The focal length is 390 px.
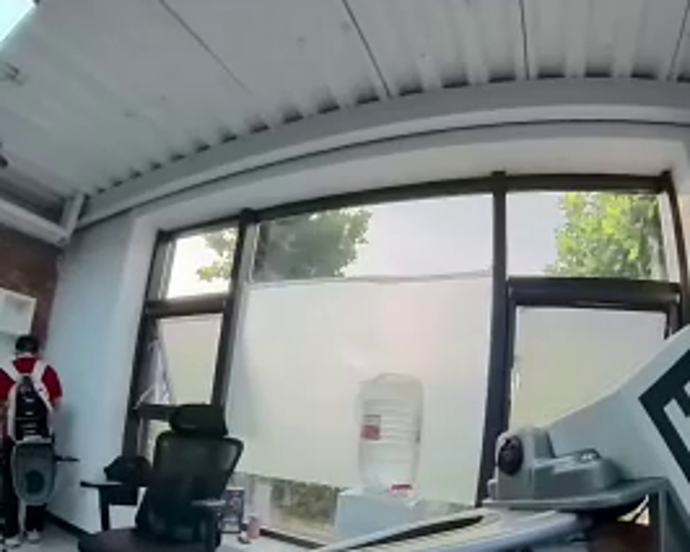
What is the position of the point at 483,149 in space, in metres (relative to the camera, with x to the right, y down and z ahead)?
(0.717, -0.689, 2.119)

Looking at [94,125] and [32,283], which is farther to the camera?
[32,283]

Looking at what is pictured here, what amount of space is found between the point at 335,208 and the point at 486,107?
1.082m

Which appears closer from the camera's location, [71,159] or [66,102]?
[66,102]

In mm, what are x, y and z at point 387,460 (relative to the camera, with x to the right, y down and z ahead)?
(177, 694, 1387)

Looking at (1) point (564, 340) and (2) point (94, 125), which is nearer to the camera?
(1) point (564, 340)

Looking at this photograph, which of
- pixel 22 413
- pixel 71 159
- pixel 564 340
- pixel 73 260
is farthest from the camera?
pixel 73 260

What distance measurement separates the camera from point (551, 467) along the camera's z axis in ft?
0.416

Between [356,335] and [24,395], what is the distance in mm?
2301

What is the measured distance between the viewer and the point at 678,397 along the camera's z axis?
10.5 centimetres

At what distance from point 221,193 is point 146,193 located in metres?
0.679

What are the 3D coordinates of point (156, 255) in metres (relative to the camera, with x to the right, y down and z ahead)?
(-1.535, -0.236, 3.141)

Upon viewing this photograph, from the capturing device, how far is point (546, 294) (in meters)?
1.923

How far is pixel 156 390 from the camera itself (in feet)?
8.900

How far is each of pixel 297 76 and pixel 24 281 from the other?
2818 mm

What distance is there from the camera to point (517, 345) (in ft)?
6.313

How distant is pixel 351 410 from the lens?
2.122 metres

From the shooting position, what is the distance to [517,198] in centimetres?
224.5

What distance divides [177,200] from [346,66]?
152.4 cm

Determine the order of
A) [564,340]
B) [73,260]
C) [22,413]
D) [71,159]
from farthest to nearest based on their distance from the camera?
[73,260] → [71,159] → [22,413] → [564,340]

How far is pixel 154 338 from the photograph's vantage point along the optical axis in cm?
288.9

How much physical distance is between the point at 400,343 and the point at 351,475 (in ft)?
2.616

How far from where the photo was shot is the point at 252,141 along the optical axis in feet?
8.469
